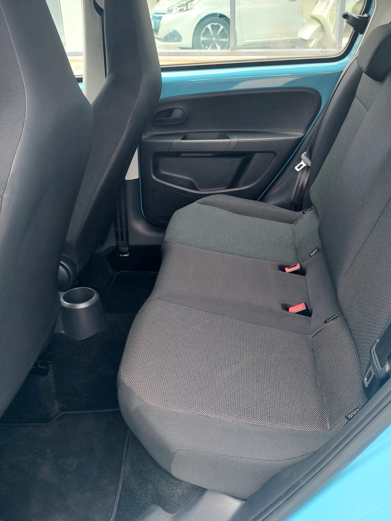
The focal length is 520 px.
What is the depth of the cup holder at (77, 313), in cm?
141.6
